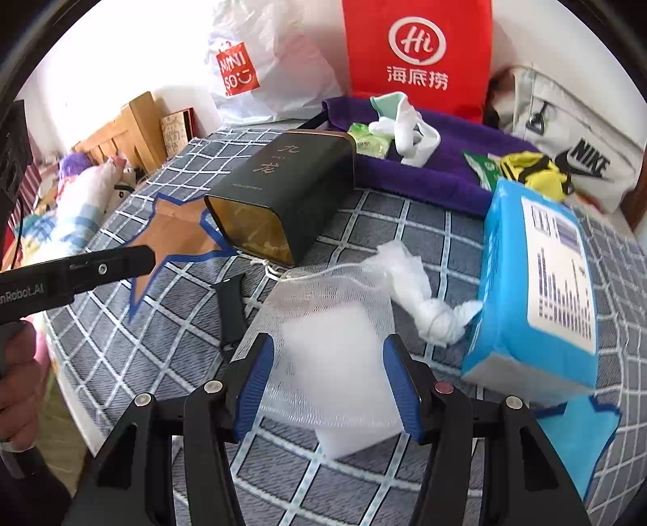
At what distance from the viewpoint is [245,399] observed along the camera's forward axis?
0.240ft

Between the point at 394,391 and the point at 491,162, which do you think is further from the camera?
the point at 491,162

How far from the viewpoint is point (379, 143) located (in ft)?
0.813

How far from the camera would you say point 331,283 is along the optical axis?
0.519 feet

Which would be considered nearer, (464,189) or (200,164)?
(464,189)

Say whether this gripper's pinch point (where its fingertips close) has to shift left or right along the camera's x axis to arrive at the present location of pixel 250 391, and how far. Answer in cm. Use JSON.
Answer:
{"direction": "left", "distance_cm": 2.9}

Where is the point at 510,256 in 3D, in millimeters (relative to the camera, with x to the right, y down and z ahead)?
(108, -11, 119)

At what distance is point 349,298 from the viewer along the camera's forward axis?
147 mm

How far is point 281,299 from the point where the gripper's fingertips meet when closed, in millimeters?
47

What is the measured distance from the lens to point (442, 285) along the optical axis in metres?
0.176

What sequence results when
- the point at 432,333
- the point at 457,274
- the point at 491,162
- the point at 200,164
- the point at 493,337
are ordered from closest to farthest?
the point at 493,337 < the point at 432,333 < the point at 457,274 < the point at 491,162 < the point at 200,164

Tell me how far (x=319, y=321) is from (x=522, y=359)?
110 mm

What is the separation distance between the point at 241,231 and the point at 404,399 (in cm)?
16.7

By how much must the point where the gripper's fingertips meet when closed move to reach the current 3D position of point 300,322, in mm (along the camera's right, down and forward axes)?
(-17, -10, 10)

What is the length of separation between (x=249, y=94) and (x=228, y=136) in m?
0.091

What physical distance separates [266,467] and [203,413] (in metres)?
0.092

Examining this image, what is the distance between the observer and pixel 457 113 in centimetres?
29.6

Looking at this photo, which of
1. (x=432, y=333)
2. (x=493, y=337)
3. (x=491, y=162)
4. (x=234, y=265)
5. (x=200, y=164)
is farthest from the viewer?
(x=200, y=164)

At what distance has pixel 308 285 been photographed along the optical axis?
0.527 feet

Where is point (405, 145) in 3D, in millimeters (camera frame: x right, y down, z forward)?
(81, -137, 227)

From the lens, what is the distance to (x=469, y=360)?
4.92 inches

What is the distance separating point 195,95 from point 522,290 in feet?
2.896

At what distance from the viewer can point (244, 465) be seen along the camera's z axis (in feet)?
0.375

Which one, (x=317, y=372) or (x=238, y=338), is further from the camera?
(x=238, y=338)

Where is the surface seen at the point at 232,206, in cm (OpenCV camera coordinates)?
(-6.9, -5.0, 16.5)

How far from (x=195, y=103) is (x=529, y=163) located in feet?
2.830

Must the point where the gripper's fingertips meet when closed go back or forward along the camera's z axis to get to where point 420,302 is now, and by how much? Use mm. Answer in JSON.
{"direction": "forward", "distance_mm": 23}
